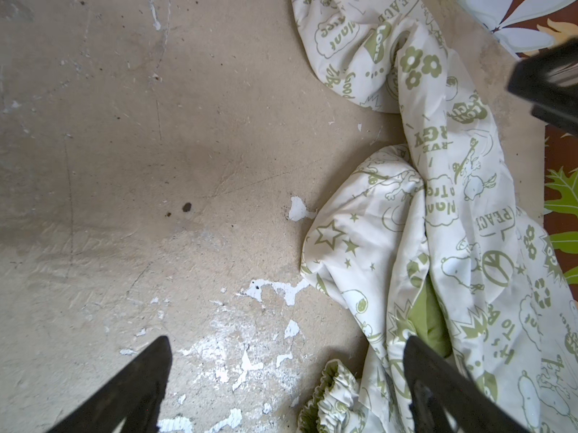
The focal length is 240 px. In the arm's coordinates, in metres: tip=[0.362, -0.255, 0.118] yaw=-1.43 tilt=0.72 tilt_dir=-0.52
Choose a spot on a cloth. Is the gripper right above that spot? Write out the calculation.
Cloth: at (422, 218)
Going straight down, the gripper lands at: (223, 295)
Error right in the picture ~ 0.144 m
Error up in the picture ~ 0.054 m
Picture right, in the arm's axes = (cos(yaw), sin(yaw)) = (cos(-1.43), sin(-1.43)) = (0.140, -0.990)
Picture up, in the arm's axes = (-sin(yaw), cos(yaw)) = (0.990, 0.140)
Move = error right * picture right + error up * picture up = 0.144 * (0.140, -0.990) + 0.054 * (0.990, 0.140) = (0.074, -0.135) m
Goal = tip + move = (0.362, -0.255) + (0.074, -0.135) = (0.436, -0.390) m
Length of the move = sqrt(0.074**2 + (-0.135)**2) = 0.154 m
Lined up (within 0.02 m)? 0.154 >= 0.02, so no
